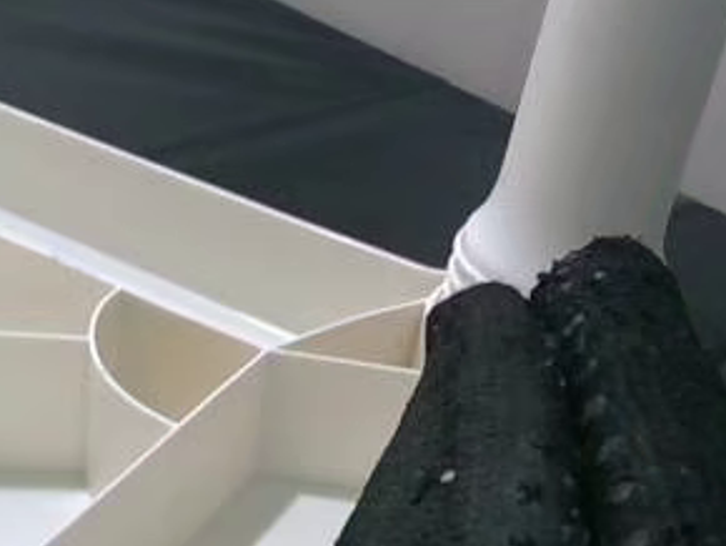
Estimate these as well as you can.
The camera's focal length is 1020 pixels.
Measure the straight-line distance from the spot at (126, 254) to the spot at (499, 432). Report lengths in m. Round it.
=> 0.20
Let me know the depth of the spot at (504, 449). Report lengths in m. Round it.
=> 0.07
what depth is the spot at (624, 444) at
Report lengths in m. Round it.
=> 0.06
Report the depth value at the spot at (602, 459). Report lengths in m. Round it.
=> 0.06
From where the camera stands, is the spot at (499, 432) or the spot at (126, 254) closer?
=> spot at (499, 432)
